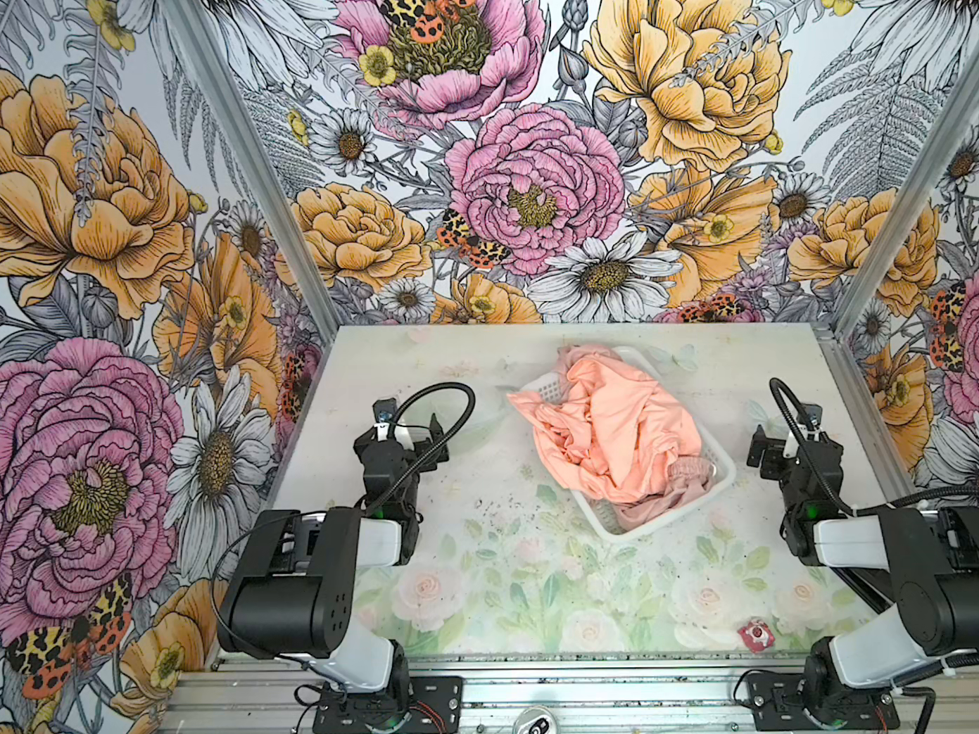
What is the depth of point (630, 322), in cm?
128.2
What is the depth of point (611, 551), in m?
0.903
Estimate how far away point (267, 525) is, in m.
0.492
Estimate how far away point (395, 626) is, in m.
0.825
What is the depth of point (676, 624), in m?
0.834
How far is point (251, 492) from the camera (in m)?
0.961
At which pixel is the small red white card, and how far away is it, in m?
(756, 635), 0.764 m
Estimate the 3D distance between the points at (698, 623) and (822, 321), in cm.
79.8
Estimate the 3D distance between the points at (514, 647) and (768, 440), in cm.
51.5
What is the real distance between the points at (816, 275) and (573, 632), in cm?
89.3
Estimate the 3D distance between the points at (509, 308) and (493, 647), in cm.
71.7
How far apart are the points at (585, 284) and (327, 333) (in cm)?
61.3
